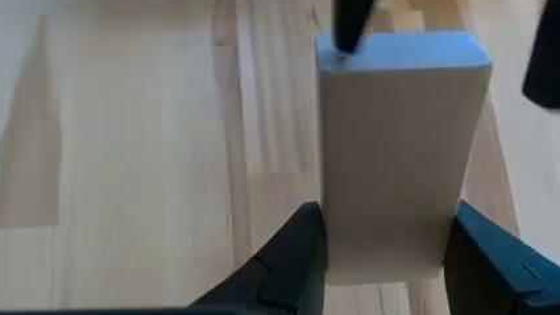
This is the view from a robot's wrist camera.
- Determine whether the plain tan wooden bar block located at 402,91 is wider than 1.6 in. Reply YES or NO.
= NO
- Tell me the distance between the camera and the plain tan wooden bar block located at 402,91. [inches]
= 3.1
